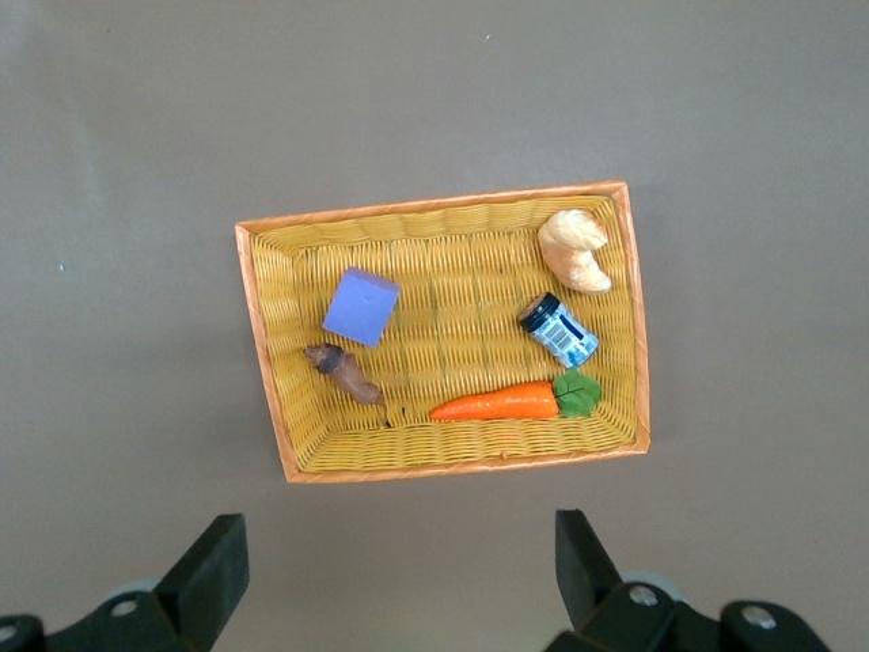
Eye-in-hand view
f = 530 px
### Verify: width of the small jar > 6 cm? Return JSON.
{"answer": false}

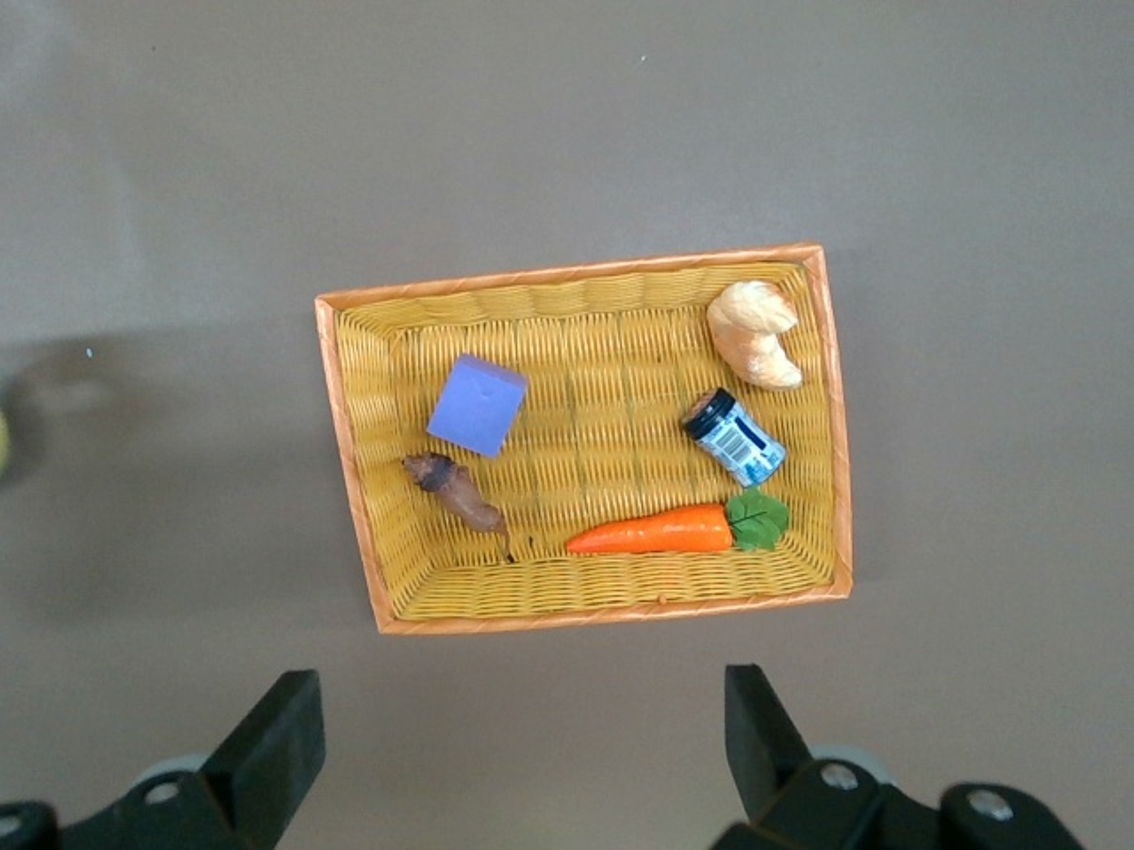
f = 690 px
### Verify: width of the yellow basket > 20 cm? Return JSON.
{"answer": true}

